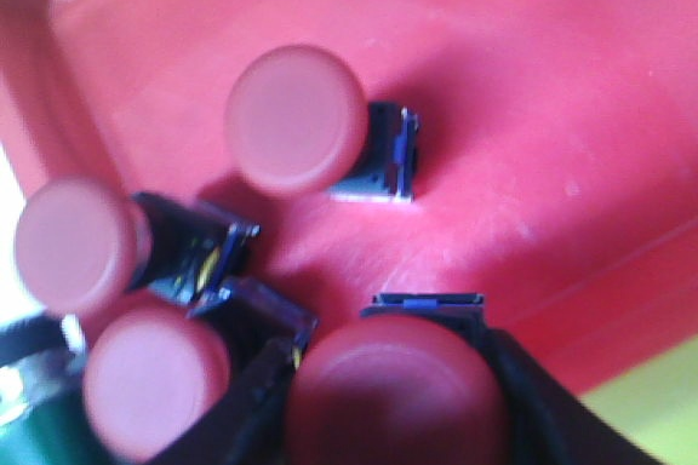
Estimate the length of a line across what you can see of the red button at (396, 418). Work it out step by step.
Real size ≈ 3.3 cm
Endpoints: (286, 418), (508, 418)
Size in pixels = 508 − 286 = 222 px
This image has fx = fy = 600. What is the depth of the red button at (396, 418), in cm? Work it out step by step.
Depth = focal length × real size / size in pixels = 600 × 3.3 / 222 = 8.9 cm
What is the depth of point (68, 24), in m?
0.26
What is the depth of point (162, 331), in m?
0.15
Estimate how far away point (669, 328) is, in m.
0.17
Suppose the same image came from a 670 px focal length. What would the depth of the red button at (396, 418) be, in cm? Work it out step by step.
Depth = focal length × real size / size in pixels = 670 × 3.3 / 222 = 10.0 cm
